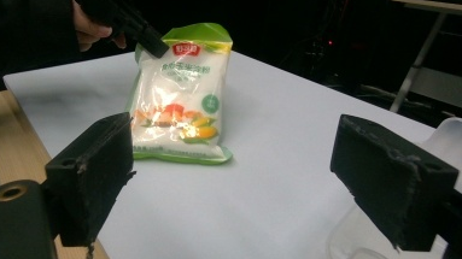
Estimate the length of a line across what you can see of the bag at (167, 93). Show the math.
Real size ≈ 11.7 cm
Edge pixels: (134, 93), (221, 94)
Apparent size = √((221 − 134)² + (94 − 93)²) = 87 px
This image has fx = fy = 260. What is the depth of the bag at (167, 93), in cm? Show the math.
Depth = focal length × real size / apparent size = 260 × 11.7 / 87 = 35.0 cm
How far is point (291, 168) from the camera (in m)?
0.33
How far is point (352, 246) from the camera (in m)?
0.23
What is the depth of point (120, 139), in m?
0.08
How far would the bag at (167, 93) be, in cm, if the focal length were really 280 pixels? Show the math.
Depth = focal length × real size / apparent size = 280 × 11.7 / 87 = 37.7 cm
